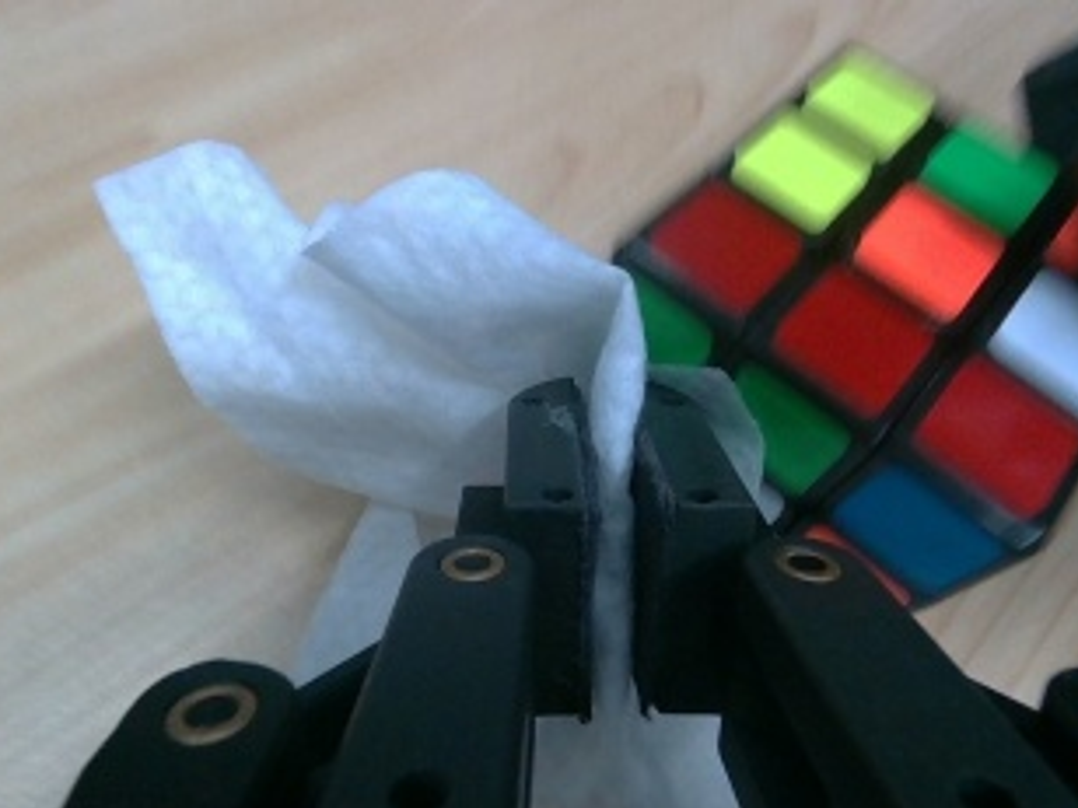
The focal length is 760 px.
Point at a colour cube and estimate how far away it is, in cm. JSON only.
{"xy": [855, 271], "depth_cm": 9.0}
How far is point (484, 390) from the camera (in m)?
0.091
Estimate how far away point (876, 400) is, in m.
0.081
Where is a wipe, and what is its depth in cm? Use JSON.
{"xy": [362, 327], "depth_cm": 8.7}
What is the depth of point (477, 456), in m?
0.097
